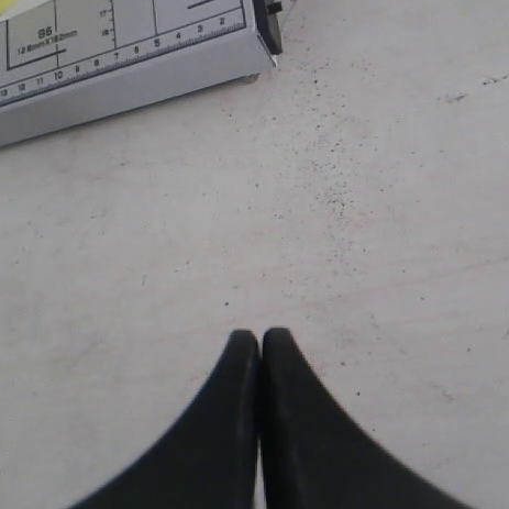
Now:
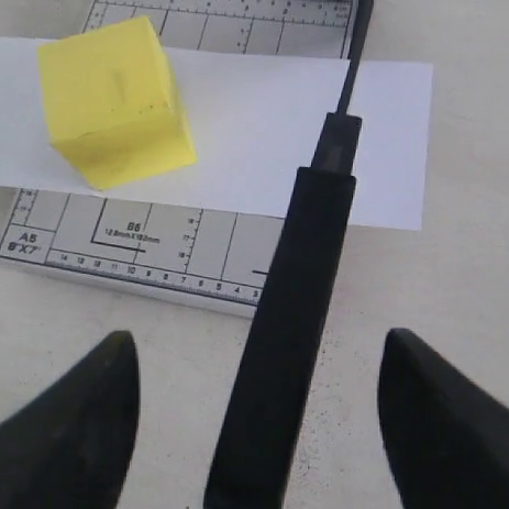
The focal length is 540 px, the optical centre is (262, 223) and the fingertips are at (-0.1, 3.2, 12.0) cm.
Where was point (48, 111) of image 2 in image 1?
out of view
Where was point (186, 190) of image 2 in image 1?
out of view
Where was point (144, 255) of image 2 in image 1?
[66, 54]
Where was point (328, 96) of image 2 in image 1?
out of view
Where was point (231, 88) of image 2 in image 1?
out of view
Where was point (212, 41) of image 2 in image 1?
out of view
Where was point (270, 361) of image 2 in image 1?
out of view
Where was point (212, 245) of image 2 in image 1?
[134, 7]
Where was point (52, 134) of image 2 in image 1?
out of view
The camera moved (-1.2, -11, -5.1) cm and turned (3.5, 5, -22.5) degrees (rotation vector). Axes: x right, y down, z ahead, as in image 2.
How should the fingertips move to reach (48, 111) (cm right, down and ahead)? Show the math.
Match in image 1: out of view, so can't triangulate
Estimated depth ≈ 26.1 cm
Right of the camera = (x - centre x) · depth / focal length = (48 - 262) · 26.1 / 540 = -10.3 cm
Down from the camera = (y - centre y) · depth / focal length = (111 - 223) · 26.1 / 540 = -5.4 cm
Offset = (right, down, depth) - fingertips = (-10.3, -5.4, 26.1) - (-0.1, 3.2, 12.0) = (-10.2, -8.6, 14.1) cm
Would the fingertips close on that exact spot? no
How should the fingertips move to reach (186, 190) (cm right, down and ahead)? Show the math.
Match in image 1: out of view, so can't triangulate
Estimated depth ≈ 30.3 cm
Right of the camera = (x - centre x) · depth / focal length = (186 - 262) · 30.3 / 540 = -4.3 cm
Down from the camera = (y - centre y) · depth / focal length = (190 - 223) · 30.3 / 540 = -1.9 cm
Offset = (right, down, depth) - fingertips = (-4.3, -1.9, 30.3) - (-0.1, 3.2, 12.0) = (-4.2, -5.1, 18.3) cm
Would the fingertips close on that exact spot? no
